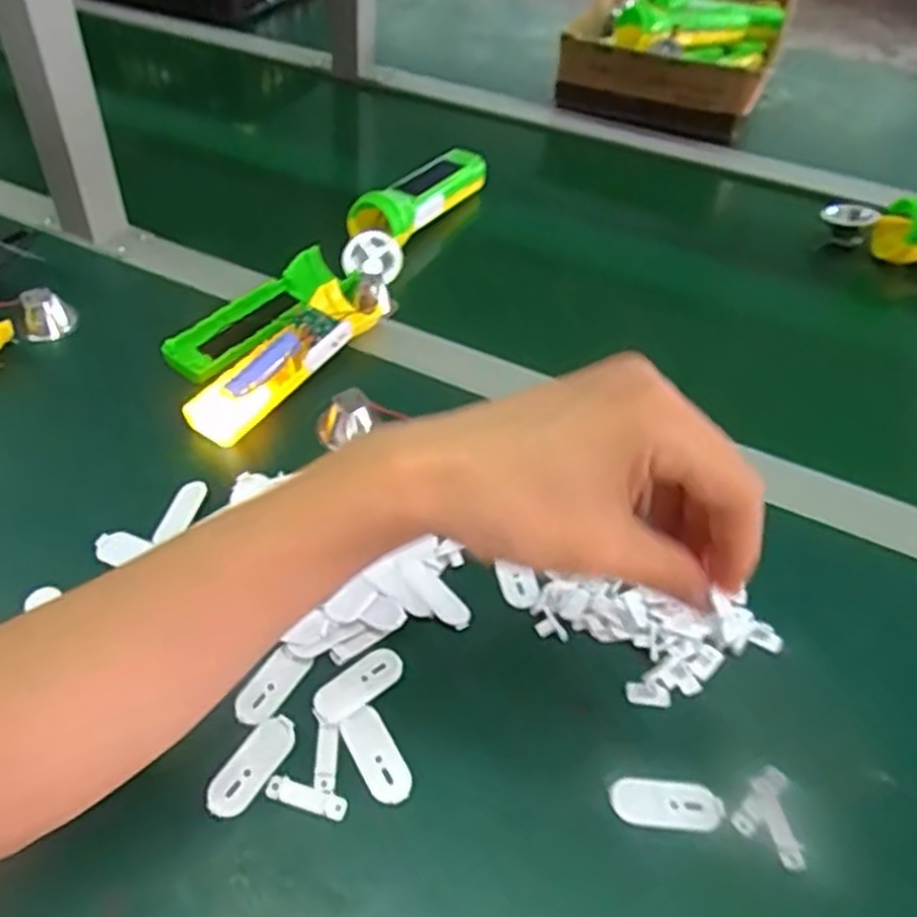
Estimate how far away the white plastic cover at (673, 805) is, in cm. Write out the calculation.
Endpoints: (608, 800), (725, 810)
Real size: about 5.3 cm
Apparent size = sqrt((725 - 608)^2 + (810 - 800)^2) = 117 px
Focal length: about 770 px
Distance = focal length * real size / apparent size = 770 * 5.3 / 117 = 34.9 cm
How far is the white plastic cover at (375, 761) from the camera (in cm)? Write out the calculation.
Endpoints: (352, 713), (402, 803)
Real size: about 4.9 cm
Apparent size = sqrt((402 - 352)^2 + (803 - 713)^2) = 103 px
Distance = focal length * real size / apparent size = 770 * 4.9 / 103 = 36.6 cm
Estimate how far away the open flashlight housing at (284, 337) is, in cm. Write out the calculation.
Endpoints: (190, 429), (371, 275)
Real size: about 17.1 cm
Apparent size = sqrt((371 - 190)^2 + (429 - 275)^2) = 238 px
Distance = focal length * real size / apparent size = 770 * 17.1 / 238 = 55.3 cm
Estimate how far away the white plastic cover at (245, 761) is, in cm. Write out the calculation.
Endpoints: (289, 719), (212, 815)
Real size: about 5.7 cm
Apparent size = sqrt((289 - 212)^2 + (815 - 719)^2) = 123 px
Distance = focal length * real size / apparent size = 770 * 5.7 / 123 = 35.7 cm
